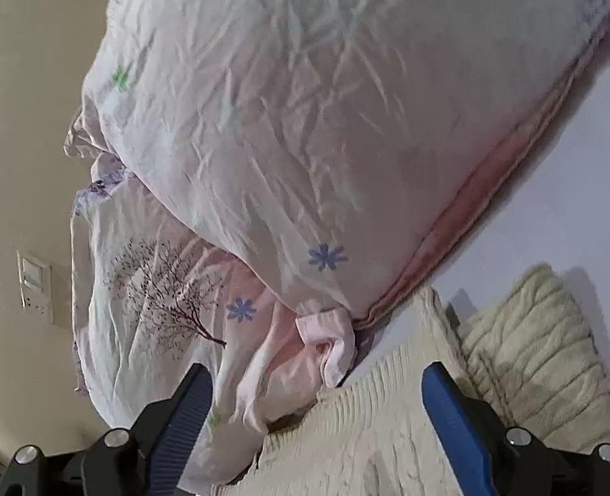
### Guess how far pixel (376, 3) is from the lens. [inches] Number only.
5.2

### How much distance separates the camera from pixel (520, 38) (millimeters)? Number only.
127

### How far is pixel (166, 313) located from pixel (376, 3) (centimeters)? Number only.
30.5

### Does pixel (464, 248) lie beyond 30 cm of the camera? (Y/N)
N

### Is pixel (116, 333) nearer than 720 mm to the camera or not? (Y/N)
Y

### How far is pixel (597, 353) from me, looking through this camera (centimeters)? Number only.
9.1

